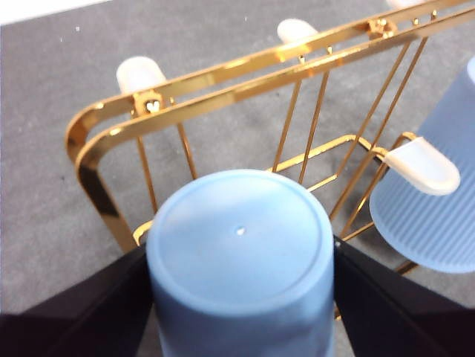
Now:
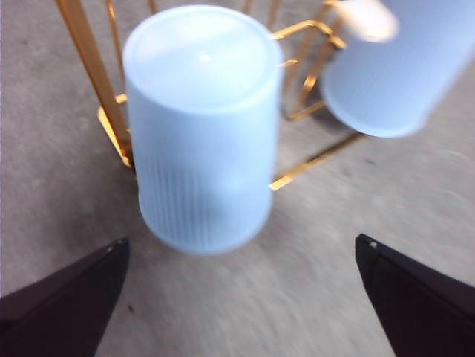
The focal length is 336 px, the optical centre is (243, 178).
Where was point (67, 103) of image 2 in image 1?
[97, 240]
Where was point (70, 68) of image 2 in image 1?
hidden
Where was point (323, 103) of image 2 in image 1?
[370, 222]
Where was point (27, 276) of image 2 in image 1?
out of view
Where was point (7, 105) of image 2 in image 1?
[37, 245]
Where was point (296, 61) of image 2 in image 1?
[336, 176]
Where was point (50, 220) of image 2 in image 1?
out of view
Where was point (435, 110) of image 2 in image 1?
out of view
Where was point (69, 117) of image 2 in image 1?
[98, 255]
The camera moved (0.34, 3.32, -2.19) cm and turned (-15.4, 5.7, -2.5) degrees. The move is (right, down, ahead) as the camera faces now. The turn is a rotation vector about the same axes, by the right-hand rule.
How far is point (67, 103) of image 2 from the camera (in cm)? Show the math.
Match in image 1: (97, 240)
Lens distortion: small
Without the rotation = (97, 240) rotated by (15.4, -5.7, 2.5) degrees = (56, 142)
Parallax in y = 142 - 103 = 39 px
Pixels from centre = 142 - 178 = -36 px
Depth = (focal length · move down - pixels from centre · move ahead) / parallax = (336 · 3.32 - (-36) · (-2.19)) / 39 = (1115.52 - 78.84) / 39 = 1036.68 / 39 = 26.6 cm
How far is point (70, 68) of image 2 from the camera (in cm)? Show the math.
Match in image 1: hidden, so can't triangulate
Depth ≈ 28.6 cm
